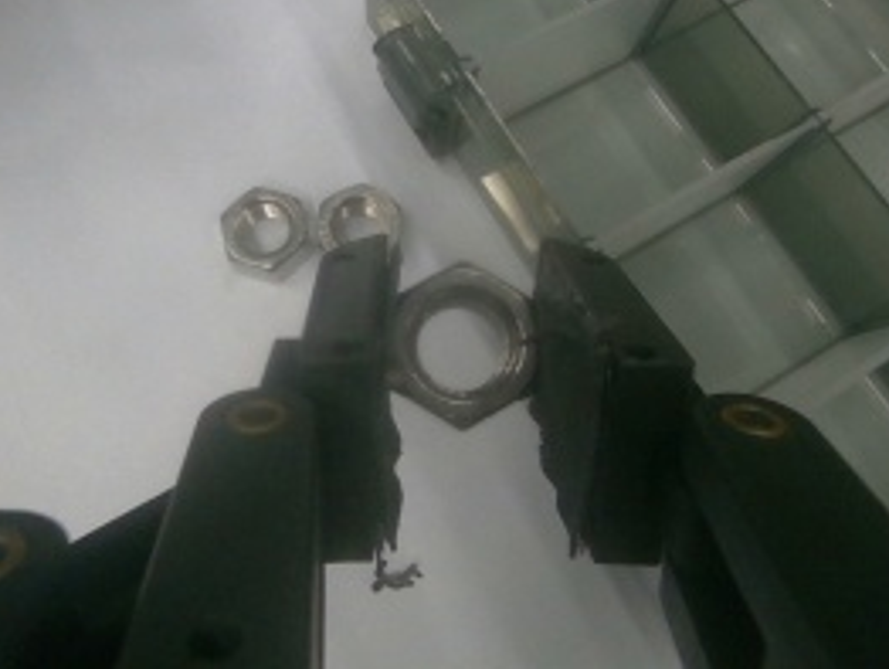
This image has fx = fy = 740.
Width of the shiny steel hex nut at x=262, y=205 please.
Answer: 21 mm or so.
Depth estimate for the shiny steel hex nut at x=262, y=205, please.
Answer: Estimated at 187 mm.
